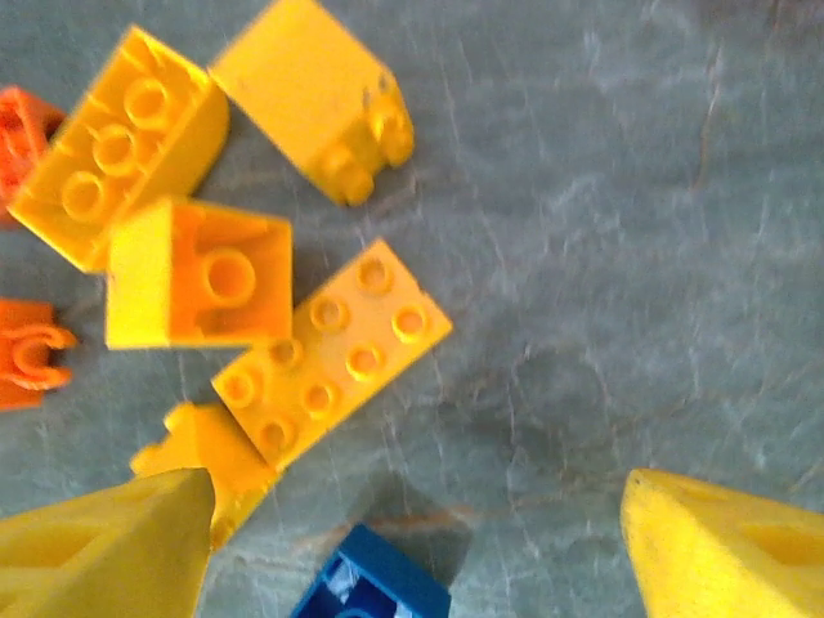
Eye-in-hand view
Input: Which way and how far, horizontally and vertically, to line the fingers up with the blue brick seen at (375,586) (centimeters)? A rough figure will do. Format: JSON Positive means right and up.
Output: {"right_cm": -1, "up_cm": -5}
